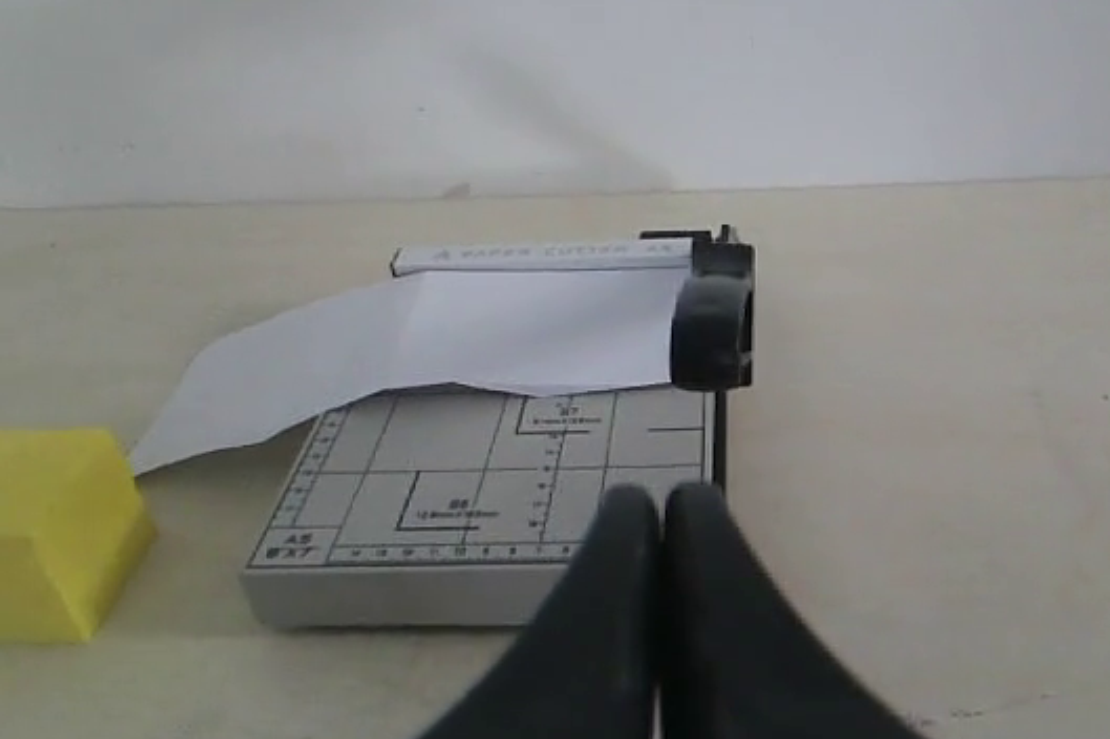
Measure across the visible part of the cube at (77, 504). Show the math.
Physical span ≈ 8.6 cm
Edge pixels: (77, 429), (77, 643)
Apparent span = 643 - 429 = 214 px
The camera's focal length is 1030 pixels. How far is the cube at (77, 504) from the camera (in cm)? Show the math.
Distance from the camera = focal length * physical span / apparent span = 1030 * 8.6 / 214 = 41.4 cm
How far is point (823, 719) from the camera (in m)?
0.073
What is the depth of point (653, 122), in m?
0.685
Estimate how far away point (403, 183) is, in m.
0.732
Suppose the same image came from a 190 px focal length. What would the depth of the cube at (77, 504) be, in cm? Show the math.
Distance from the camera = focal length * physical span / apparent span = 190 * 8.6 / 214 = 7.6 cm
